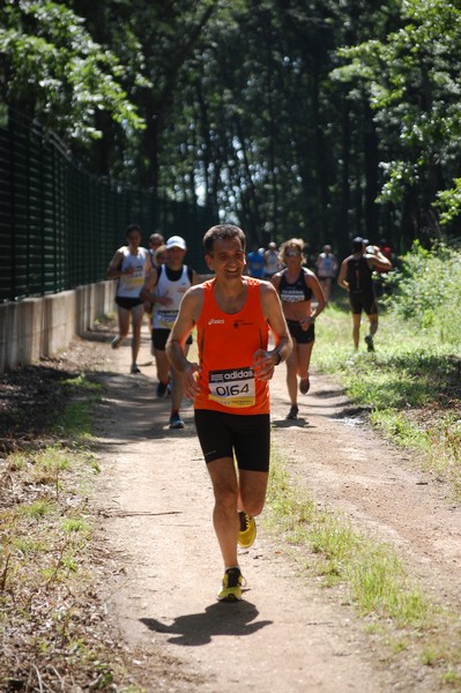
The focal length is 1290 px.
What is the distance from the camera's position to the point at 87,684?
5355 millimetres

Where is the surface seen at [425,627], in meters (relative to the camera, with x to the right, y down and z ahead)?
(0.88, 1.27, 5.80)

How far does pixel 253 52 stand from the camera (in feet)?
205

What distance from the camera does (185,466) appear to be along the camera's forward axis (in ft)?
35.1

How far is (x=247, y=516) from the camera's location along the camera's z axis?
6.86m

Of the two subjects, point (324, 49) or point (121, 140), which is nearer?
point (121, 140)

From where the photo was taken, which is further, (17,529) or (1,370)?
(1,370)

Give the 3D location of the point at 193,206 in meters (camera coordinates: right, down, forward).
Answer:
(-1.56, -5.94, 54.50)

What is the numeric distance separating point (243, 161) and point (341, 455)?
65292 mm

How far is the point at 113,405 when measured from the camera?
48.8 ft

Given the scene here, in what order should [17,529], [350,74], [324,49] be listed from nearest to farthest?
1. [17,529]
2. [350,74]
3. [324,49]

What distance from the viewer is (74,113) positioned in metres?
19.6

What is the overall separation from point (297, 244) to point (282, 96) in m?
53.3

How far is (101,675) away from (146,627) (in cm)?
75

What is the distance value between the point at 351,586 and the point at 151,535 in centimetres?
189

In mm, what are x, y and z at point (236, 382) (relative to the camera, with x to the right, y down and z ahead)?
(29, 183, 6488)

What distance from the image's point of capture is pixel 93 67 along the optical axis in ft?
61.0

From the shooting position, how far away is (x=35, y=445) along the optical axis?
36.2 feet

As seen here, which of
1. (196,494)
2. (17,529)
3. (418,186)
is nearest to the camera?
(17,529)

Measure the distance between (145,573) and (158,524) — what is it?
49.1 inches

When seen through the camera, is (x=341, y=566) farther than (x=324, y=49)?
No

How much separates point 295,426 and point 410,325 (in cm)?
1173

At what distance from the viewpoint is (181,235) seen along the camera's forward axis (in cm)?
5034
